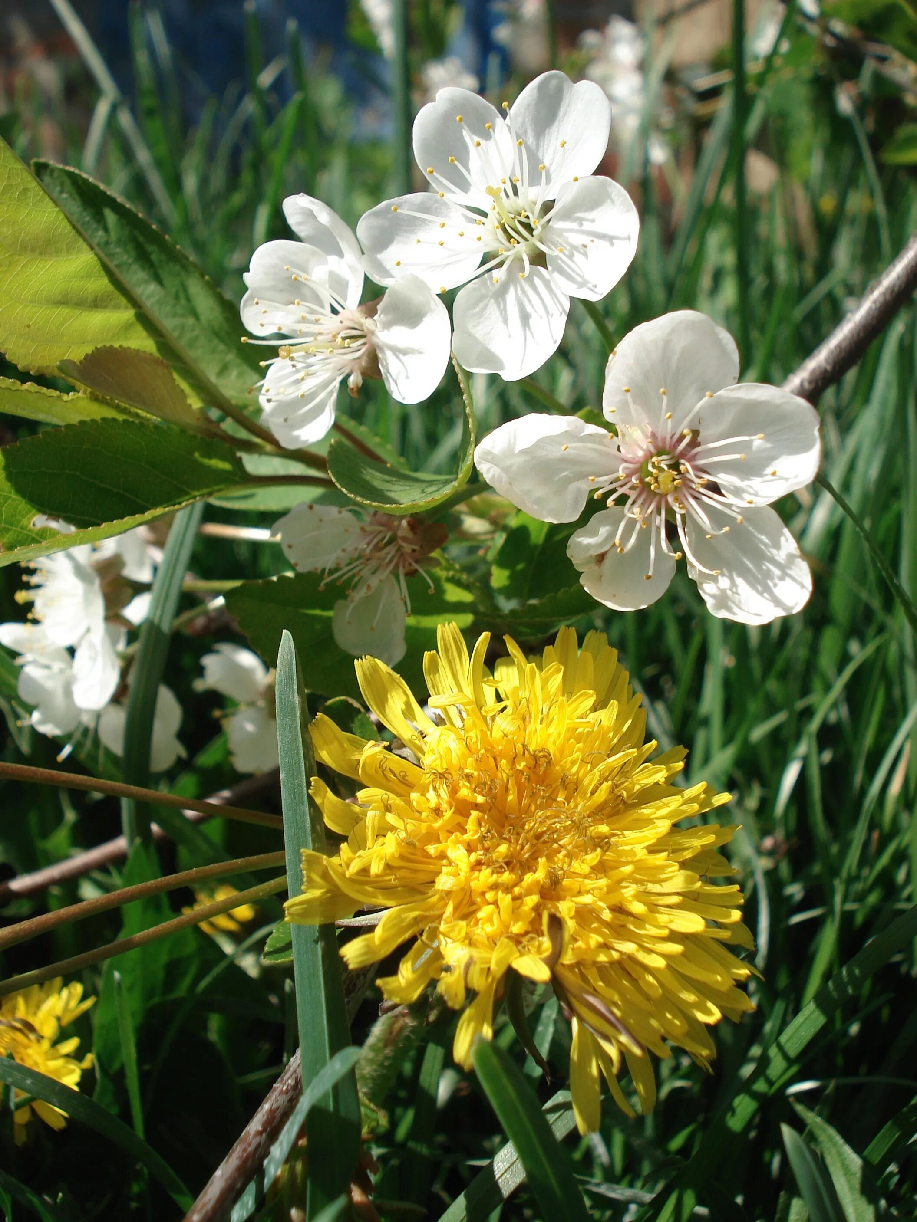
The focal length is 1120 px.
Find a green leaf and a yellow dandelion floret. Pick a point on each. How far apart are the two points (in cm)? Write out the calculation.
Green leaf: at (315, 953), depth ≈ 7.7 cm
Yellow dandelion floret: at (536, 859), depth ≈ 8.1 cm
Gap in the image plane ≈ 1.6 cm
Depth gap = 8.1 - 7.7 = 0.4 cm
Distance = √(gap in the image plane² + depth gap²) = √(1.6² + 0.4²) = 1.6 cm
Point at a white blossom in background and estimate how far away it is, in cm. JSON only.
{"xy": [673, 474], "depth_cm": 9.5}
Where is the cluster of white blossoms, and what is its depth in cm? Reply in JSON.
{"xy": [439, 244], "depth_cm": 9.9}
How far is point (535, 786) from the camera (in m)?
0.083
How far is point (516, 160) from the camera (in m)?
0.102
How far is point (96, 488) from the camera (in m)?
0.093
